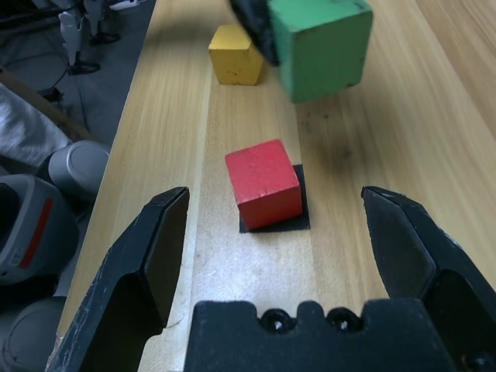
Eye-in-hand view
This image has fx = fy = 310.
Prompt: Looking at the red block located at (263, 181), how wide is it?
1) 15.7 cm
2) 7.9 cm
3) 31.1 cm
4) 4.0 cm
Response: 4

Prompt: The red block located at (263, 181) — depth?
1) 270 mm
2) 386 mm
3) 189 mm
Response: 3

